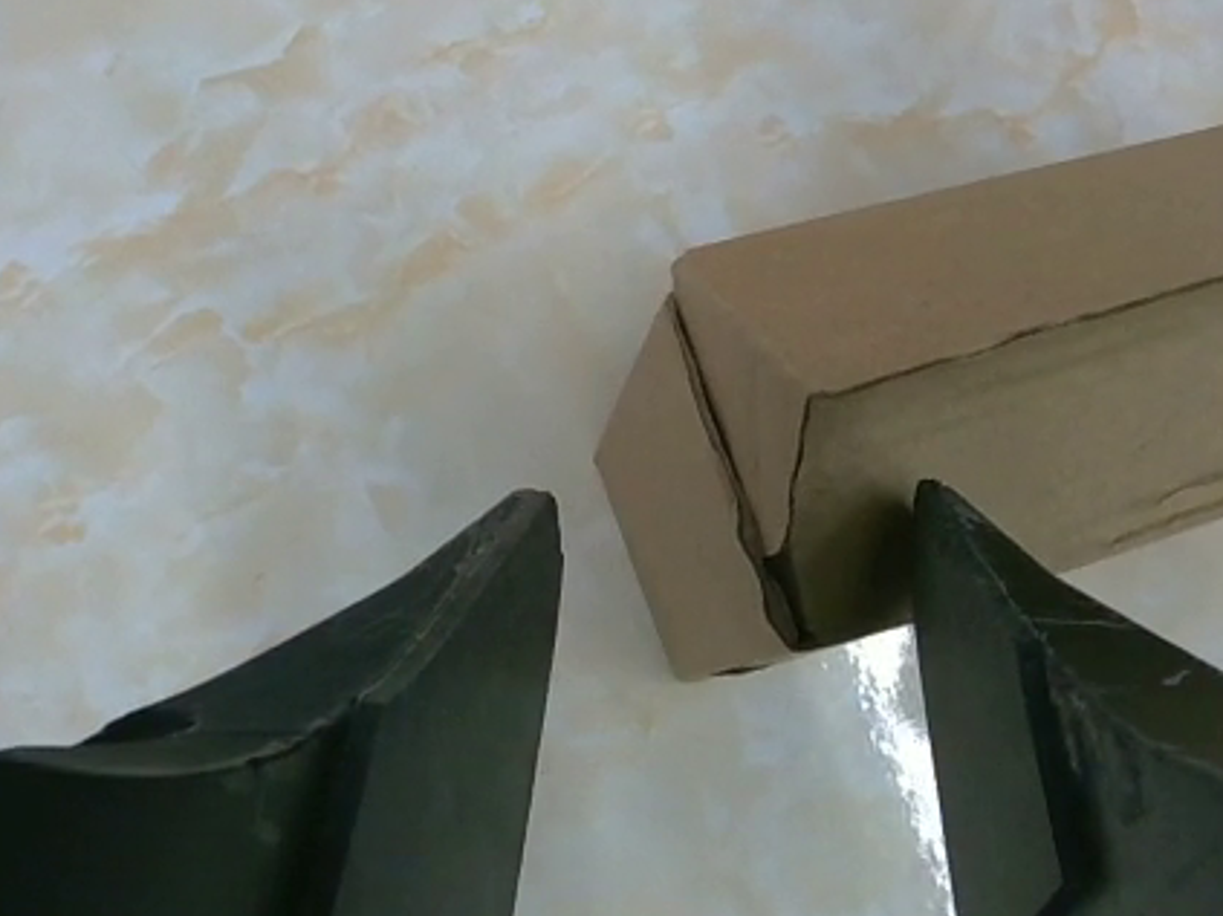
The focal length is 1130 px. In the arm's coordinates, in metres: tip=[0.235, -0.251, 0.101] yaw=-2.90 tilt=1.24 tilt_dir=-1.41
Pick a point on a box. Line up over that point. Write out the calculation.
Box: at (1175, 313)
Going straight down, the gripper lands at: (715, 532)
Error right in the image ≈ 0.056 m
Error up in the image ≈ 0.026 m
Image right, in the arm's axes = (cos(yaw), sin(yaw)) = (cos(-2.90), sin(-2.90)) = (-0.971, -0.239)
Image up, in the arm's axes = (-sin(yaw), cos(yaw)) = (0.239, -0.971)
Move = error right × image right + error up × image up = 0.056 × (-0.971, -0.239) + 0.026 × (0.239, -0.971) = (-0.048, -0.039) m
Target = tip + move = (0.235, -0.251) + (-0.048, -0.039) = (0.187, -0.290) m
Length of the move = √((-0.048)² + (-0.039)²) = 0.062 m
Already lined up (within 0.02 m)? 0.062 ≥ 0.02, so no
